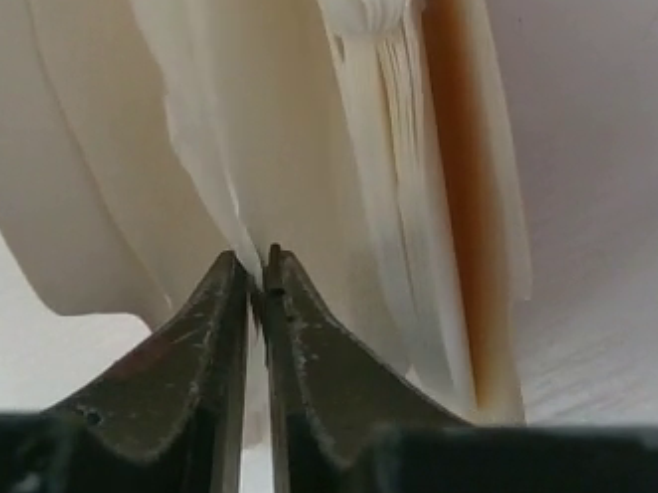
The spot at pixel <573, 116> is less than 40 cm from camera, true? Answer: yes
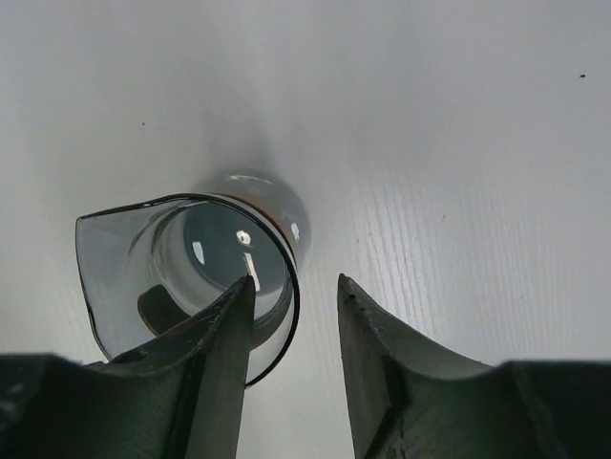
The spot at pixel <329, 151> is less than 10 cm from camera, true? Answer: no
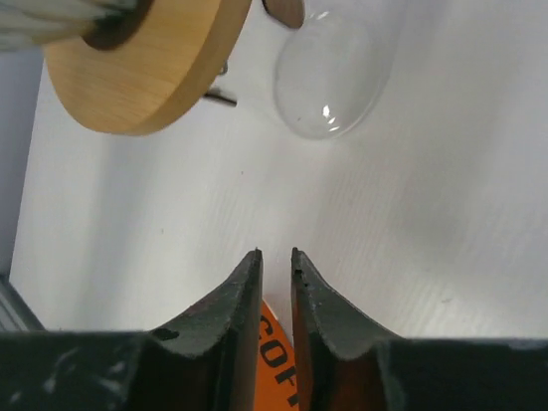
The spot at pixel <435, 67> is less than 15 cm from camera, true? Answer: no
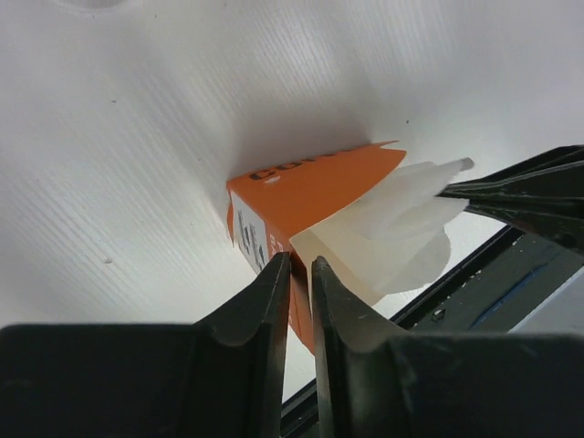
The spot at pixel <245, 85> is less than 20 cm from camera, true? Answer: no
